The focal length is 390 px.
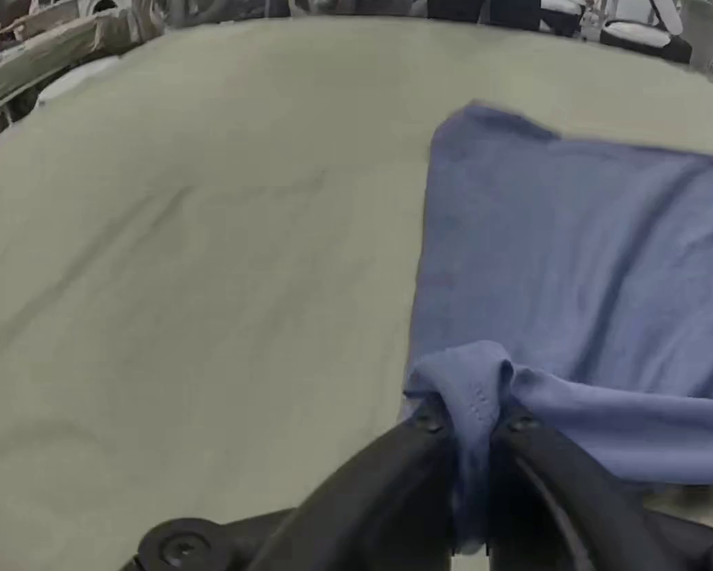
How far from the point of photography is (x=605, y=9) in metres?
2.472

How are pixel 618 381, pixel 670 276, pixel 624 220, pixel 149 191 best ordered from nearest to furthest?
1. pixel 618 381
2. pixel 670 276
3. pixel 624 220
4. pixel 149 191

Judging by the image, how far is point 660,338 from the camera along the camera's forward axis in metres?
0.180

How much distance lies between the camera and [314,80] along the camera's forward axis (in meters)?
0.512

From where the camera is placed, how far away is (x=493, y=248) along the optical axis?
0.826 ft

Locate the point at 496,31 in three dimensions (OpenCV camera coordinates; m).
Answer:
(0.299, -0.597, 0.742)

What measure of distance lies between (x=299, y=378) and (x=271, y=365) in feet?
0.060

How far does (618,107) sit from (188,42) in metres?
0.981

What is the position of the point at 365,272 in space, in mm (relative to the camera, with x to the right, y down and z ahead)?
(6, -8, 250)

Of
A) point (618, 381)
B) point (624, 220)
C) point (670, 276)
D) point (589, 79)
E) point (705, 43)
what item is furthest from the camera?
point (705, 43)

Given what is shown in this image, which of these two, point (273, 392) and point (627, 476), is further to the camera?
point (273, 392)

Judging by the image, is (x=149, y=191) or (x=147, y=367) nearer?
(x=147, y=367)

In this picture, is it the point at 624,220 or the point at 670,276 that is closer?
the point at 670,276

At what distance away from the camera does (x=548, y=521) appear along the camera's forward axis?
0.063m

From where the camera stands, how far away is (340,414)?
7.42 inches

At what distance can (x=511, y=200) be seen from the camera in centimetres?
28.4

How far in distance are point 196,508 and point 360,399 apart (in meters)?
0.099

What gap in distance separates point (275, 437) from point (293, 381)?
0.103 feet

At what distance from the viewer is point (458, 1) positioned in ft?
2.662

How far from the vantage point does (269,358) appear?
213mm

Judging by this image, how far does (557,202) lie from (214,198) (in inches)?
11.24

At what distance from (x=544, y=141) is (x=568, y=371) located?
260 millimetres

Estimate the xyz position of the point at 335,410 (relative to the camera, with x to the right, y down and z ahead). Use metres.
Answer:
(-0.012, 0.061, 0.190)
